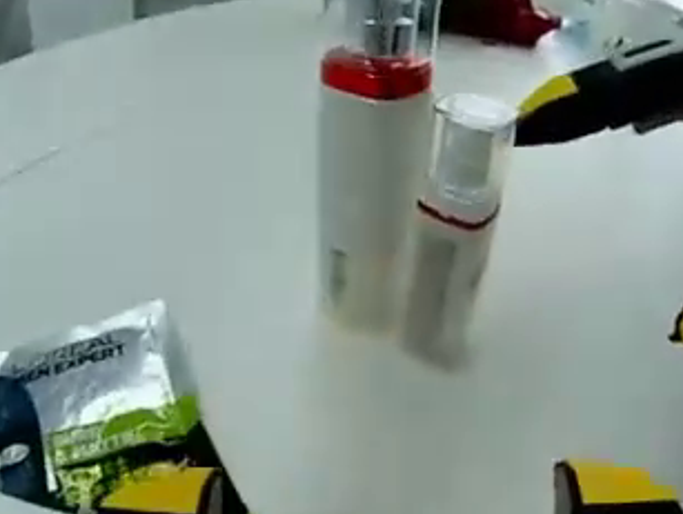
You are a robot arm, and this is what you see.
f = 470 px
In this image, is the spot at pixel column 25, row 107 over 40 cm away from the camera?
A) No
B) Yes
B)
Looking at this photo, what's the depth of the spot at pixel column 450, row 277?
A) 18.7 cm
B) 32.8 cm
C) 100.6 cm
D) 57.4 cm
A)
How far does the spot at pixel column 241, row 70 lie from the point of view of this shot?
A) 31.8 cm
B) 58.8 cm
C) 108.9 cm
B)
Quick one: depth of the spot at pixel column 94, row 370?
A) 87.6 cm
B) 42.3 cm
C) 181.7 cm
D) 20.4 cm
D)
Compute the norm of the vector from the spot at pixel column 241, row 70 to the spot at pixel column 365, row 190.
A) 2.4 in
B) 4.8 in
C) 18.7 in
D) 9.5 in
C)
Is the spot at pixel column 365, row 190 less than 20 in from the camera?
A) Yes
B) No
A)
